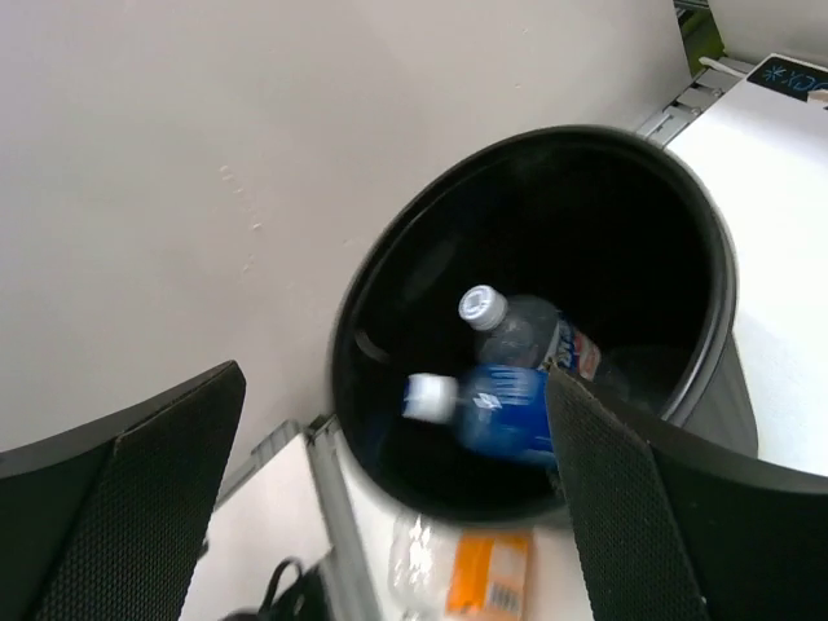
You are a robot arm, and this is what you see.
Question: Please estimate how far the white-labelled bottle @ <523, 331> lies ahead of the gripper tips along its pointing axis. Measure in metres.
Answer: around 0.146 metres

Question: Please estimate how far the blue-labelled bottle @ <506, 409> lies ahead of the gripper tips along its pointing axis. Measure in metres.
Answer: around 0.074 metres

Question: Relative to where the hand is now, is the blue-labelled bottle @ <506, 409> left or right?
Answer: right

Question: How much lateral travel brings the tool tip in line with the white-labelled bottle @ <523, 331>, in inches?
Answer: right by 3.4 inches

